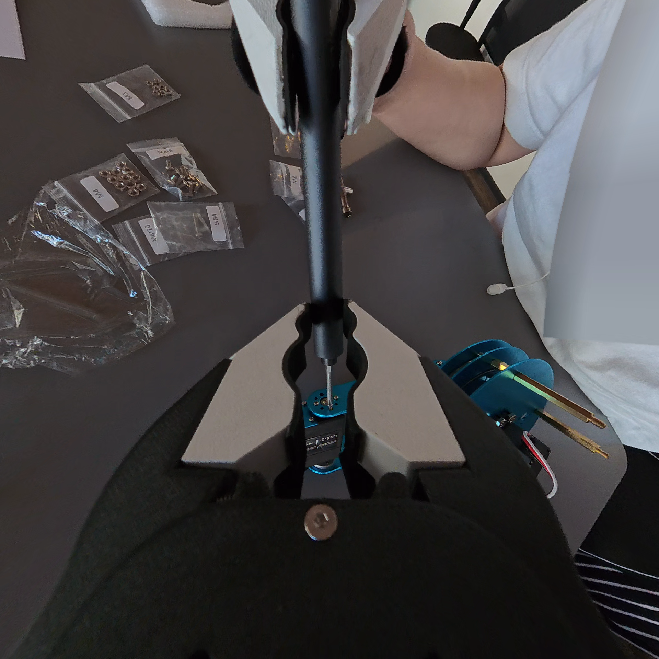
<question>distance camera the spot at 340,441
I need it in cm.</question>
<answer>About 17.4 cm from the camera.</answer>
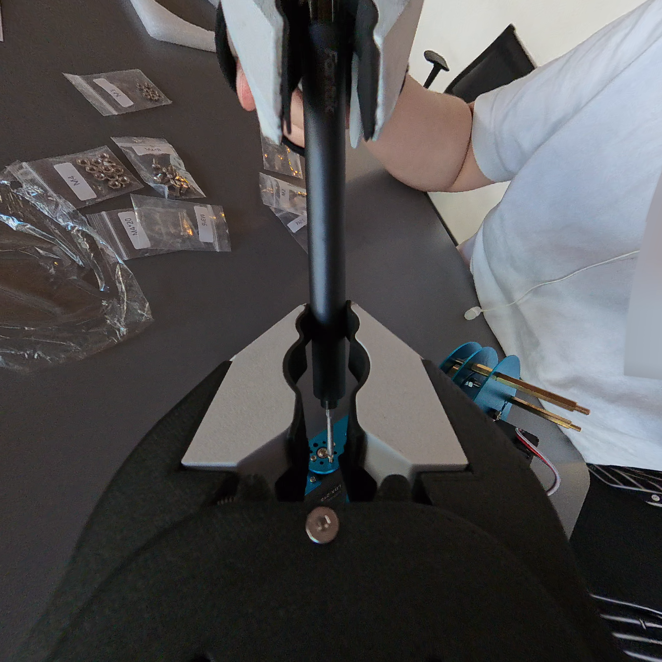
<question>distance camera the spot at 509,112
I need it in cm.</question>
<answer>About 31.4 cm from the camera.</answer>
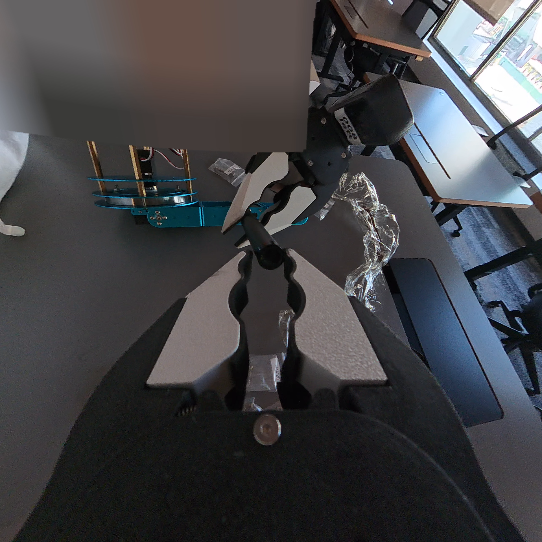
<question>distance camera the spot at 319,154
I need it in cm.</question>
<answer>About 23.6 cm from the camera.</answer>
